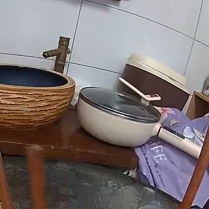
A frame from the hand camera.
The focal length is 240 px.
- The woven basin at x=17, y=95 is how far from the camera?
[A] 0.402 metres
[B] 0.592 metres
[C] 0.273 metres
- [B]
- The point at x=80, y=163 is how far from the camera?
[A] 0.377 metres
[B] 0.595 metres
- [B]
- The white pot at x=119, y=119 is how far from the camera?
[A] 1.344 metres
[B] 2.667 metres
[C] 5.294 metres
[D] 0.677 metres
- [D]
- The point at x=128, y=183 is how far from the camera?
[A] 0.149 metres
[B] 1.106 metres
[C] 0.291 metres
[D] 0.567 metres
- [D]
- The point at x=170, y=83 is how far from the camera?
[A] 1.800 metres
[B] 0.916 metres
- [B]
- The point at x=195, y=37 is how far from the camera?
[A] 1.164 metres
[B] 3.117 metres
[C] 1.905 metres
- [A]
